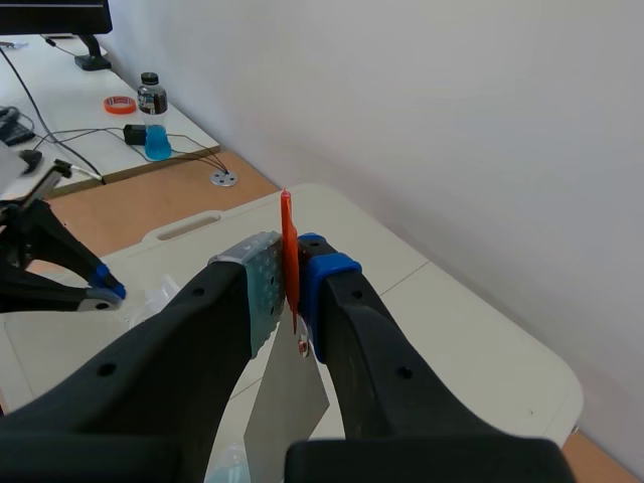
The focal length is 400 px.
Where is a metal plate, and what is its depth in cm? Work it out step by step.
Location: (219, 178)
Opposite edges: (210, 176), (236, 180)
Size in pixels = √((236 − 210)² + (180 − 176)²) = 26 px
Physical size ≈ 7.1 cm
Depth = focal length × physical size / size in pixels = 400 × 7.1 / 26 = 109.2 cm
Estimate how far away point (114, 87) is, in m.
1.35
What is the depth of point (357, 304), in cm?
8.8
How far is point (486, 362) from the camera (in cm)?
50.7
